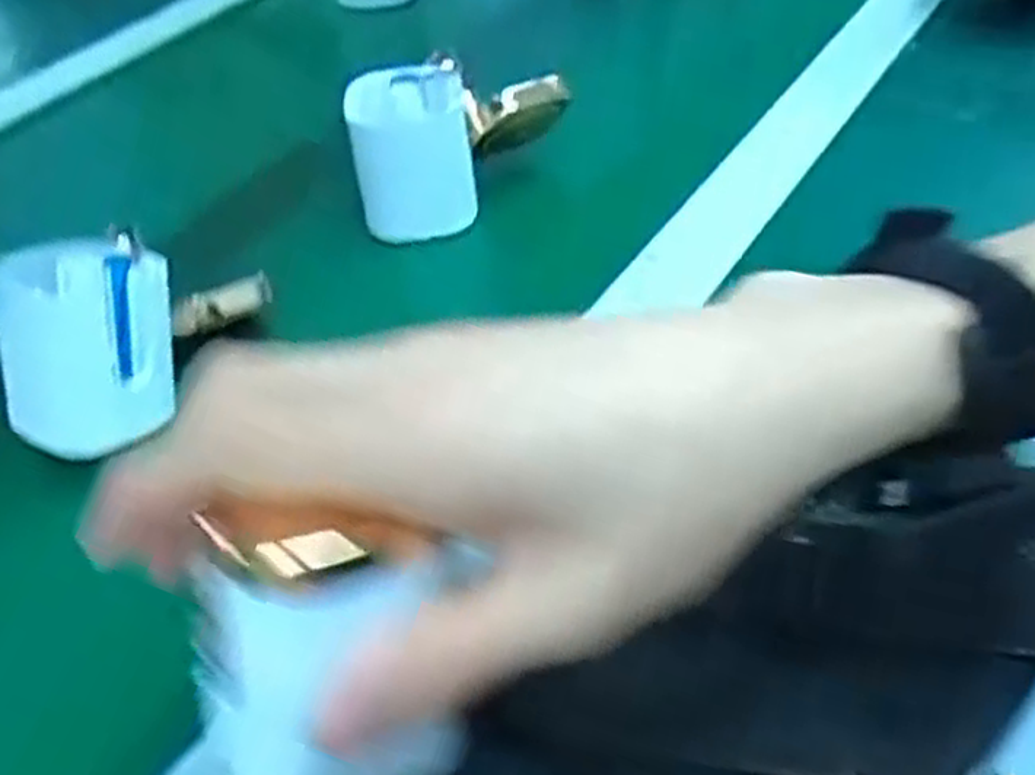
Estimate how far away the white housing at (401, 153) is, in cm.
51.3
